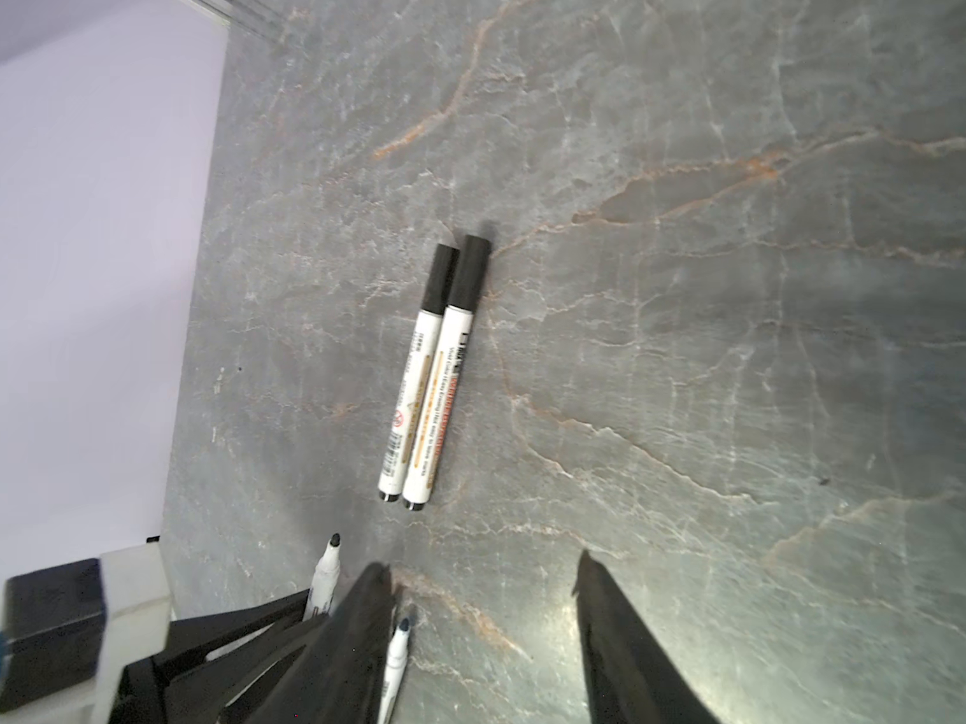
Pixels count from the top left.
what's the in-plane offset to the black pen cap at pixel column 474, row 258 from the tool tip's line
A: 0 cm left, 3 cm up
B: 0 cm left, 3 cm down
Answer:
A: 0 cm left, 3 cm up
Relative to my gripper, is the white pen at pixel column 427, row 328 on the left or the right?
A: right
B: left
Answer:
B: left
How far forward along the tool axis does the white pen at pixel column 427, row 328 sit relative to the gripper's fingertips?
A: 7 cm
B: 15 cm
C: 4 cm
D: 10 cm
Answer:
B: 15 cm
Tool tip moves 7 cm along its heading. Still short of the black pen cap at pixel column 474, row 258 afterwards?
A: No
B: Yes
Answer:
B: Yes
